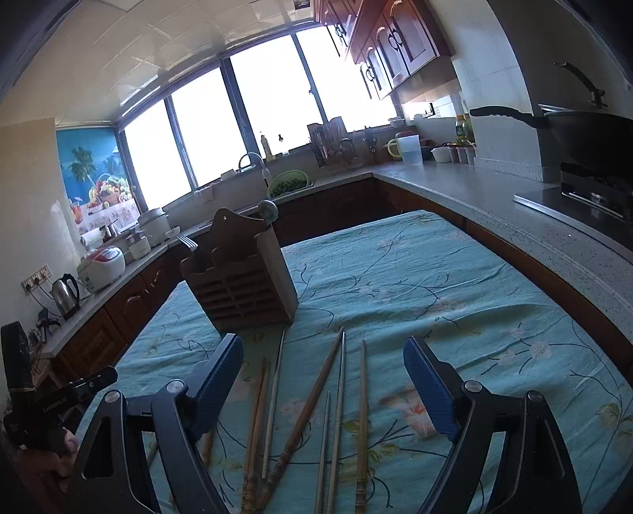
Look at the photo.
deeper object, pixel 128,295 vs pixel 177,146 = pixel 177,146
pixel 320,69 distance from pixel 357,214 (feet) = 4.7
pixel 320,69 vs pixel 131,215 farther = pixel 131,215
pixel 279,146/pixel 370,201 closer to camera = pixel 370,201
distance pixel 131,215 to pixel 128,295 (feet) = 4.4
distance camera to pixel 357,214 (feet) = 4.6
